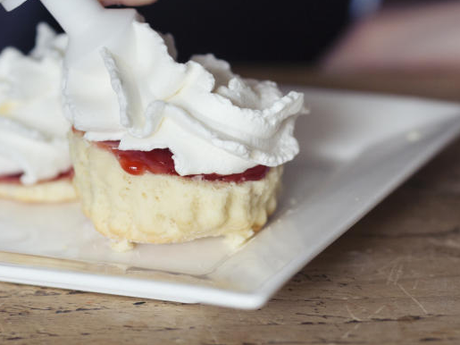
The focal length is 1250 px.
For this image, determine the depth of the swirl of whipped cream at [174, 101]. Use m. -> Its depth is about 0.369 m.
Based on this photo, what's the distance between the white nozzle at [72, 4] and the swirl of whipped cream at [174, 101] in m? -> Somewhere around 0.041 m.
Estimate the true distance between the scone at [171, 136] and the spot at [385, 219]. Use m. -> ~0.083 m
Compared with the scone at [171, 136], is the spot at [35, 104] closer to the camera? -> no
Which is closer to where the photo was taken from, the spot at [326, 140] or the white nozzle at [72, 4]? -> Pretty sure it's the white nozzle at [72, 4].
